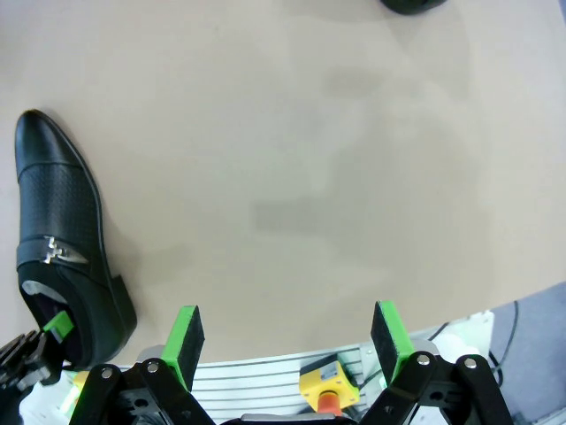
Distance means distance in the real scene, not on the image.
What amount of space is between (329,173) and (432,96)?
0.118 metres

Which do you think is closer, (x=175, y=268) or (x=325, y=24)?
(x=325, y=24)

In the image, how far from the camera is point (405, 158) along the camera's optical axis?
0.266 metres

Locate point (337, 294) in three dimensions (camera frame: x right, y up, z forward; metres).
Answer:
(0.053, -0.074, 0.310)

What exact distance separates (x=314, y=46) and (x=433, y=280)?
25.0 cm

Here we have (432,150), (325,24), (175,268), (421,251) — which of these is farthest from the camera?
(175,268)

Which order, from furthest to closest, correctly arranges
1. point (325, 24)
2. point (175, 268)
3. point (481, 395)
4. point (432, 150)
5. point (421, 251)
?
point (175, 268) → point (421, 251) → point (432, 150) → point (325, 24) → point (481, 395)

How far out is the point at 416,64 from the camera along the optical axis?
0.786ft

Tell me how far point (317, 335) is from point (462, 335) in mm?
305

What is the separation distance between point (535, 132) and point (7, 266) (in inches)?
26.74

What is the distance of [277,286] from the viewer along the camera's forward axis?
31.1cm

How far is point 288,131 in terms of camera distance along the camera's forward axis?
26.6cm

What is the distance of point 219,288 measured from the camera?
12.41 inches

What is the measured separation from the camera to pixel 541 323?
129.6cm

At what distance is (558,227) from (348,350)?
1.201 feet

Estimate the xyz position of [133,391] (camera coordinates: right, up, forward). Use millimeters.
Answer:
(-44, -51, 78)

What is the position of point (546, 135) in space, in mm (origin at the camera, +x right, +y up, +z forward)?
(273, 88, 245)

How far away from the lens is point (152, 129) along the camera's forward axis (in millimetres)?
270

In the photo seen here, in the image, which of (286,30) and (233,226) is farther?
(233,226)

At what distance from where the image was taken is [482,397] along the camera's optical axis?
0.067 meters

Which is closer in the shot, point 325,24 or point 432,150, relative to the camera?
point 325,24

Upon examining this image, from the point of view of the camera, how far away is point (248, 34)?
0.241 metres

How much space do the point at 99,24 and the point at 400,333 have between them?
0.351m
